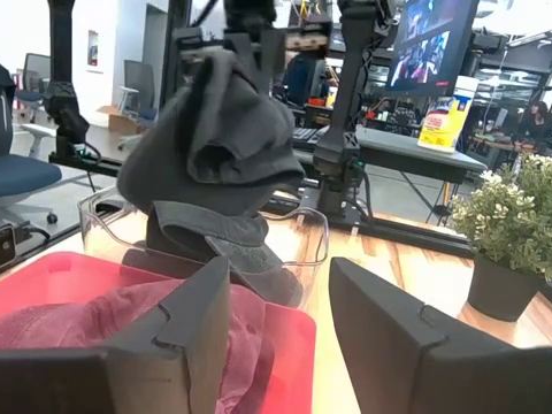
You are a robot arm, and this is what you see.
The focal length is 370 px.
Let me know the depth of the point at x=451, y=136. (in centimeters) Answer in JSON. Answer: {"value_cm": 113.3}
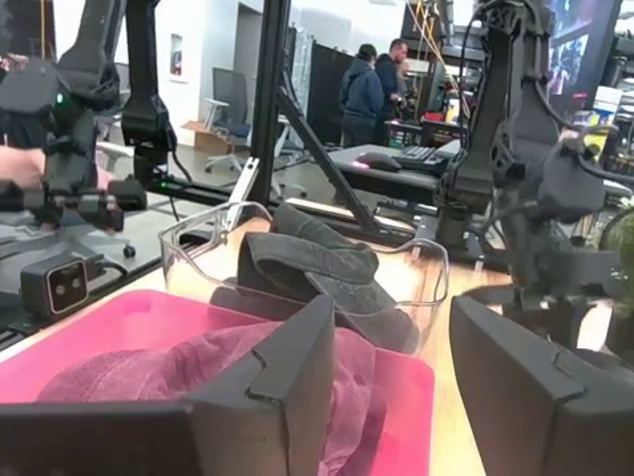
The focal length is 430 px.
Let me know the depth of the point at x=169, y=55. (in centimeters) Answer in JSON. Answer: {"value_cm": 518.1}
